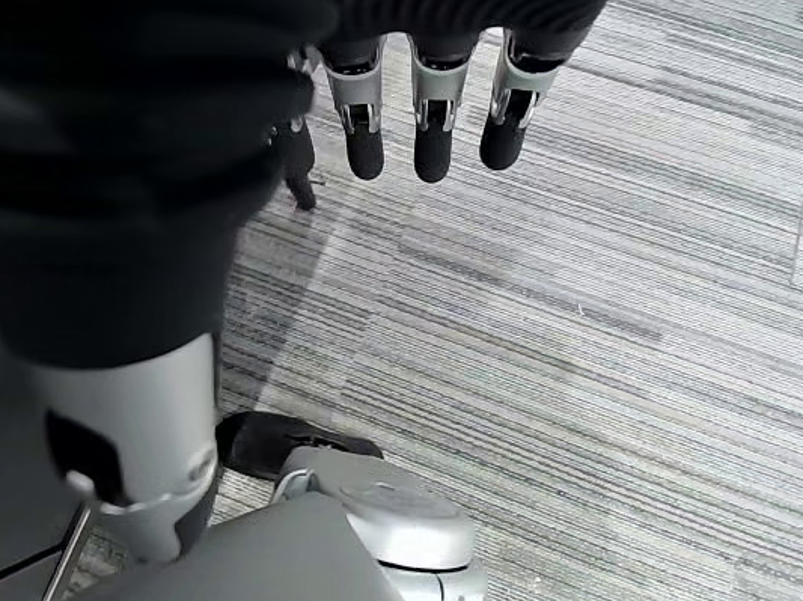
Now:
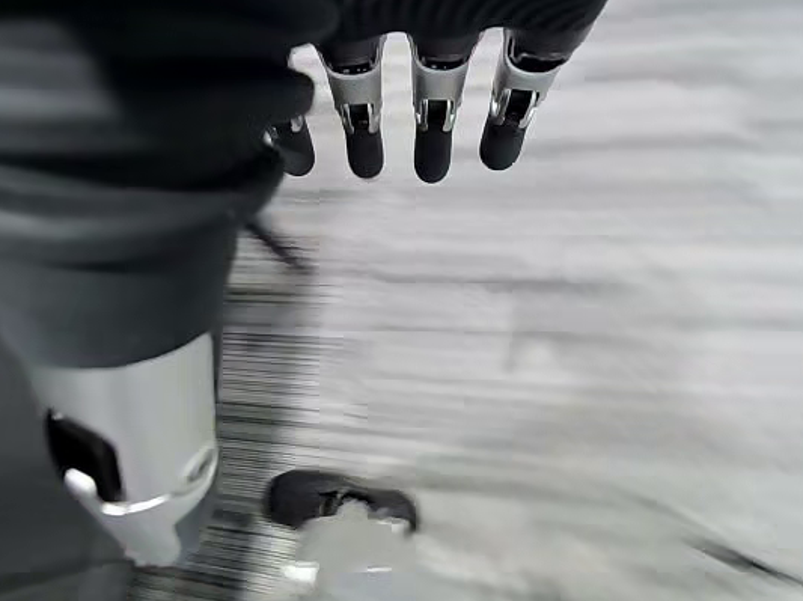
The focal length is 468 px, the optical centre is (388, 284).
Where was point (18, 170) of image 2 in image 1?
on the gripper
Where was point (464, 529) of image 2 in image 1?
hidden
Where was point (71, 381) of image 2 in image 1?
on the gripper
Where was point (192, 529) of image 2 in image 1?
on the gripper
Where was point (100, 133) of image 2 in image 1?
on the gripper
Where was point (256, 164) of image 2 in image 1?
on the gripper
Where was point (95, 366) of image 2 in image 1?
on the gripper
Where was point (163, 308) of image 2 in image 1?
on the gripper
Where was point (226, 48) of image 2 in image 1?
on the gripper
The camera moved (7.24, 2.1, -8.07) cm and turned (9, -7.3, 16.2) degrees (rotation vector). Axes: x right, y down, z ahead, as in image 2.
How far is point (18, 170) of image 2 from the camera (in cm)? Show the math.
In image 1: it moves with the camera, so can't triangulate
Depth by eye ≈ 5.3 cm
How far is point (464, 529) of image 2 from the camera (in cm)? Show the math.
In image 1: hidden, so can't triangulate
Depth by eye ≈ 54.5 cm
